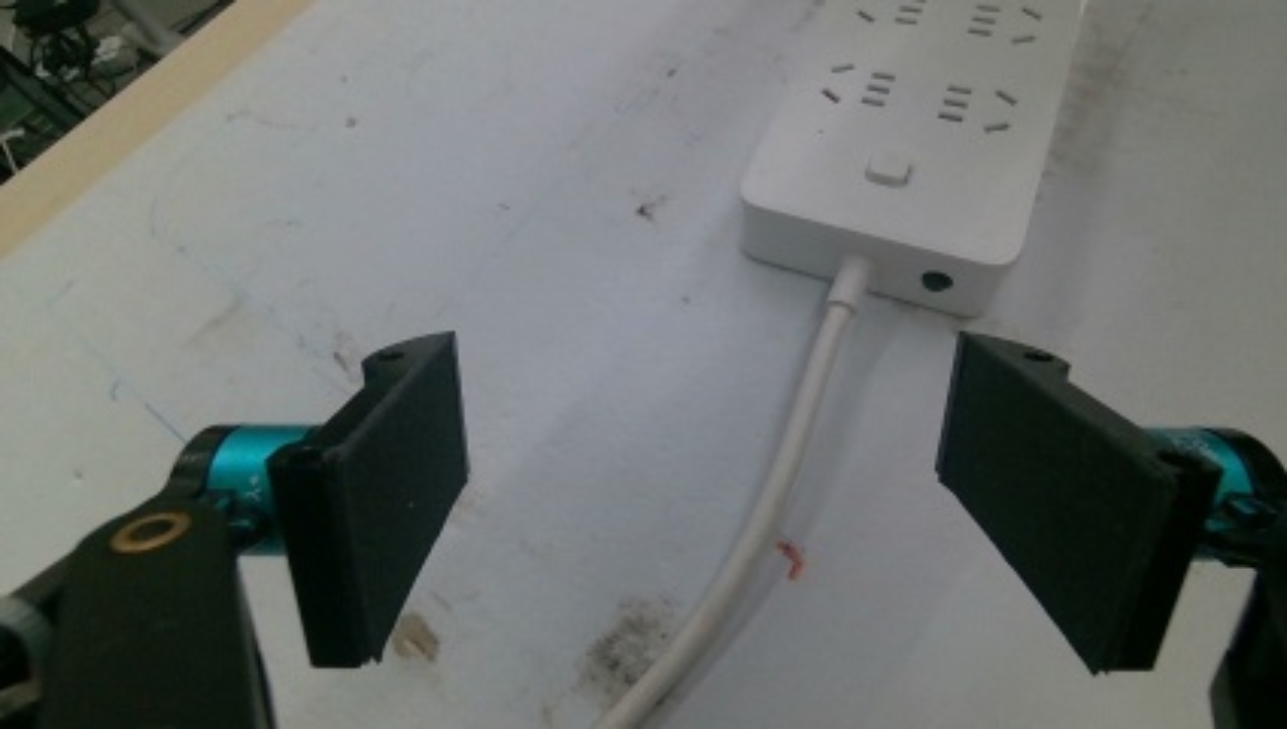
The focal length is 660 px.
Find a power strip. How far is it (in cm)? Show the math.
Location: (890, 177)
Endpoints: (788, 96), (1043, 164)
Span in pixels = sqrt((1043 - 788)^2 + (164 - 96)^2) = 264 px
Actual span ≈ 8.4 cm
Depth = focal length * actual span / span in pixels = 660 * 8.4 / 264 = 21.0 cm
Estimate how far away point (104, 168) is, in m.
0.340
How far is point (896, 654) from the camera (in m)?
0.173
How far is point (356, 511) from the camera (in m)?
0.074
